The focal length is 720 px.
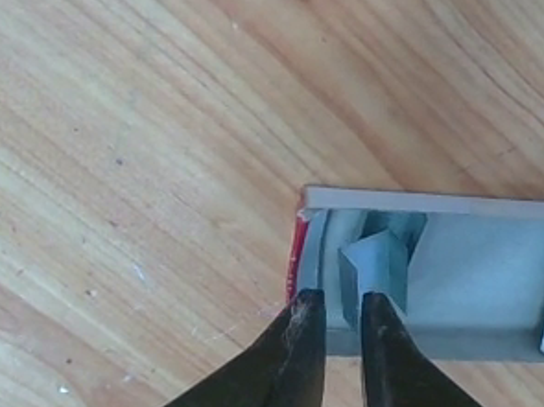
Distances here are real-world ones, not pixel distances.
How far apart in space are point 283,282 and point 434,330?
1.49 inches

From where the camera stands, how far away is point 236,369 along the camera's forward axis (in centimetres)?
10.1

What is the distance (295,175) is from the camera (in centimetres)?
15.0

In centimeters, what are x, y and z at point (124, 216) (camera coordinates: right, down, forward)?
(-3.0, 0.3, 15.7)

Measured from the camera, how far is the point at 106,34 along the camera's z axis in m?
0.14

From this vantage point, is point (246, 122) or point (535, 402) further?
point (535, 402)

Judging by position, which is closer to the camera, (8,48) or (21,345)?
(8,48)

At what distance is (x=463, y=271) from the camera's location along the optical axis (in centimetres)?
15.8

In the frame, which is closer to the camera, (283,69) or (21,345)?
(283,69)

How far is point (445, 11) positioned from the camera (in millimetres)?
132

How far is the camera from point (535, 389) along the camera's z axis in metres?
0.18

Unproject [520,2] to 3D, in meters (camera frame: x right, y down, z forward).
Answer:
(0.047, -0.038, 0.130)

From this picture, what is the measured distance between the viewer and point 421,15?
13.3 cm

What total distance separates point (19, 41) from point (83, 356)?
75 mm

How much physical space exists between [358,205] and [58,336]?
0.253 feet

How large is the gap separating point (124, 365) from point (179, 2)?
0.289 feet

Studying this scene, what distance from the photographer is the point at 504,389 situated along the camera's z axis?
0.18 metres

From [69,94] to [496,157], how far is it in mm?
86

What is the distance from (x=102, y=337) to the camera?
6.79 inches

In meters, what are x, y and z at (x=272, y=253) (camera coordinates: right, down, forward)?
(0.000, 0.011, 0.160)

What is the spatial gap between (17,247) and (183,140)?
0.04m
